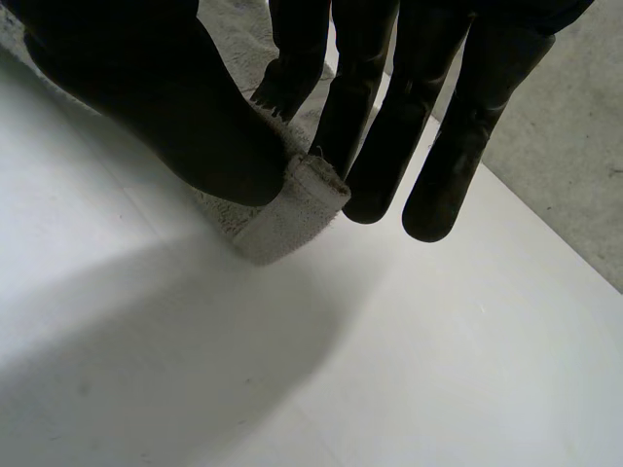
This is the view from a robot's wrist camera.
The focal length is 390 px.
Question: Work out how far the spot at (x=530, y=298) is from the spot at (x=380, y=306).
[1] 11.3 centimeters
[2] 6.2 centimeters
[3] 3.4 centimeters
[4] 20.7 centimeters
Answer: 4

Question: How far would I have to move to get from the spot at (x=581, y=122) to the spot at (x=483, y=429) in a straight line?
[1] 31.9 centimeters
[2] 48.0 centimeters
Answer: 2

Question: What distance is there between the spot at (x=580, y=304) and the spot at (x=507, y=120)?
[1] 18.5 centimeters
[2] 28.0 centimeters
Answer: 2

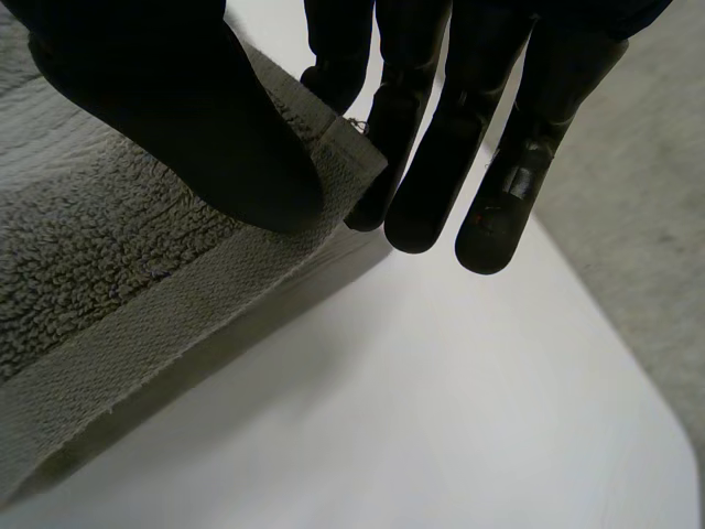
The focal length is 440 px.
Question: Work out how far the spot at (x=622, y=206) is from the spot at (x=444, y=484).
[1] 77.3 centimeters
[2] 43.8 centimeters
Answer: 2

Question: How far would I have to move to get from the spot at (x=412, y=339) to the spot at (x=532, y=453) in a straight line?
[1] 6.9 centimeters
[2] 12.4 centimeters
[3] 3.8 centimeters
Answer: 2

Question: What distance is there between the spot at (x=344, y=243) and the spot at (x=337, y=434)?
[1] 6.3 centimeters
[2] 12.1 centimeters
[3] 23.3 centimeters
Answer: 2

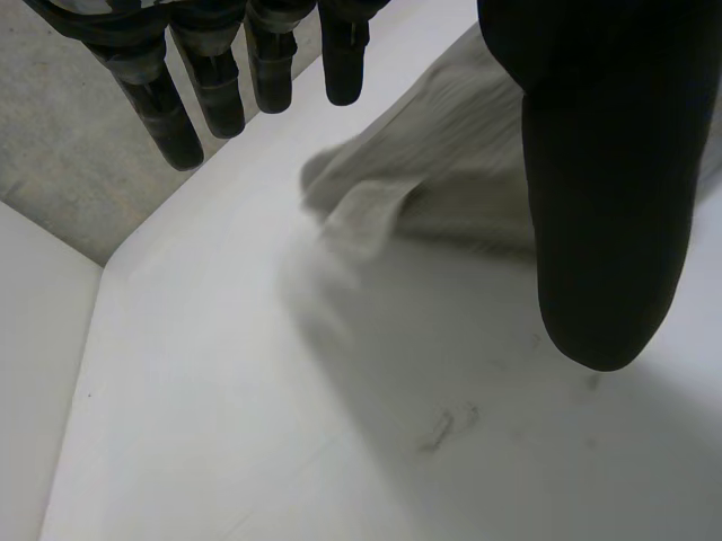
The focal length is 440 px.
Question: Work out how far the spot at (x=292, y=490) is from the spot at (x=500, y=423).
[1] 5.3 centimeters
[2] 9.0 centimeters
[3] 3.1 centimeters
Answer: 2

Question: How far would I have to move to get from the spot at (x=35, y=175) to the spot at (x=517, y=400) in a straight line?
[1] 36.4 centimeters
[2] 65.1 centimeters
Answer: 2

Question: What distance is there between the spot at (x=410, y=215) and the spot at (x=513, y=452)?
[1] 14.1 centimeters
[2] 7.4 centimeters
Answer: 1

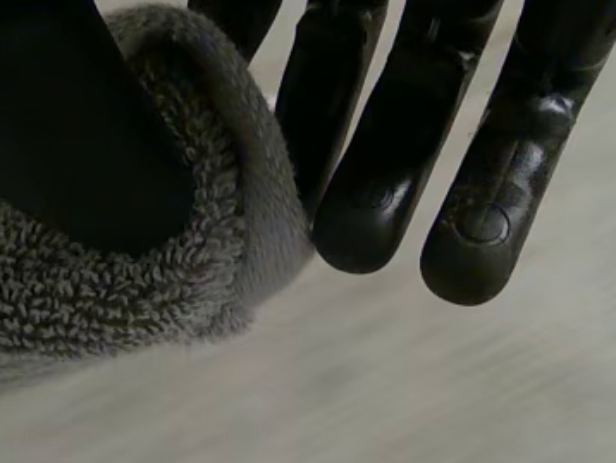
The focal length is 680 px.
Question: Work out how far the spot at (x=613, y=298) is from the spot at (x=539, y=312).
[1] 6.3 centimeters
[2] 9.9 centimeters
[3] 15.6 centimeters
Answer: 1

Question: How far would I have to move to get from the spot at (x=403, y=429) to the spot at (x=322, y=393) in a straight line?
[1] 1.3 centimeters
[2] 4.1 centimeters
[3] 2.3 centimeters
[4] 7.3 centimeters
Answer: 4

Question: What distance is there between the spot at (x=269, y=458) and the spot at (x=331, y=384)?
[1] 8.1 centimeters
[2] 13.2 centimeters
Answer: 1

